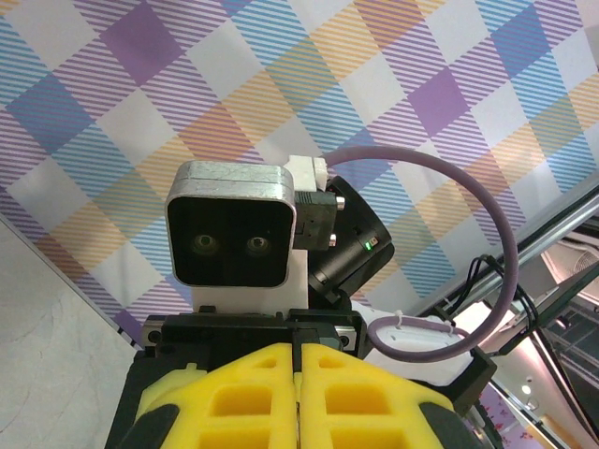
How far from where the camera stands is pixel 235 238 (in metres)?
0.12

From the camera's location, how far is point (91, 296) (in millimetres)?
627

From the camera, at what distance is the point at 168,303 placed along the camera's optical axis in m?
0.65

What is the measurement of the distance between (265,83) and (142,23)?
200 millimetres

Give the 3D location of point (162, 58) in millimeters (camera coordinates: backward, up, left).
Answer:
(-562, 258, 203)

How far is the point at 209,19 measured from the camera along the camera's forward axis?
0.56 m

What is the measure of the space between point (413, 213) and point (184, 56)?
479mm

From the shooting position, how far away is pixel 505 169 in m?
0.70

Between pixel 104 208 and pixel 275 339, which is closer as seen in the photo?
pixel 275 339

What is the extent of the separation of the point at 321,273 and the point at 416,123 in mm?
522

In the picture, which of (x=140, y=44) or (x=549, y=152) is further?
(x=549, y=152)

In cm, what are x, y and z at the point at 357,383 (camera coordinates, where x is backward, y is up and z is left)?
(-7.1, -3.1, -1.2)

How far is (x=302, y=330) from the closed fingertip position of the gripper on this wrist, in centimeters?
6.0

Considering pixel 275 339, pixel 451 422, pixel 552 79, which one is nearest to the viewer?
pixel 451 422

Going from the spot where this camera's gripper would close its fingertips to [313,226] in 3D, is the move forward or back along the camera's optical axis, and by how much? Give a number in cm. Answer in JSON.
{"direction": "forward", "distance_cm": 4.5}

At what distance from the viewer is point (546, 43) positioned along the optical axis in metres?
0.65

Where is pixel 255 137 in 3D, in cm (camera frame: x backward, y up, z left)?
(-61.4, 14.6, 6.4)

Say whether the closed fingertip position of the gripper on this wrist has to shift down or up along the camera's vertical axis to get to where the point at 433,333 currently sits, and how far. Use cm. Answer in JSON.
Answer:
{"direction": "down", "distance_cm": 7.7}

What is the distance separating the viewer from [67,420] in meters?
0.39

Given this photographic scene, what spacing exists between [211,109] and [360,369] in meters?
0.58

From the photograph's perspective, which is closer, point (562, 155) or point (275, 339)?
point (275, 339)

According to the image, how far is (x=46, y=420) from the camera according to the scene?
1.202 feet

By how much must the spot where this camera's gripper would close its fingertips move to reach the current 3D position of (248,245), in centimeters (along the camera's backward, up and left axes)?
(-3.4, 2.8, 1.6)

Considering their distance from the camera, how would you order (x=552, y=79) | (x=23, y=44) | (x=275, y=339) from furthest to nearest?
(x=552, y=79), (x=23, y=44), (x=275, y=339)

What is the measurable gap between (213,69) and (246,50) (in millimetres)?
60

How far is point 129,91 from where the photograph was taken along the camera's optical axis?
1.856ft

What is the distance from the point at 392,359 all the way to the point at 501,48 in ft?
1.98
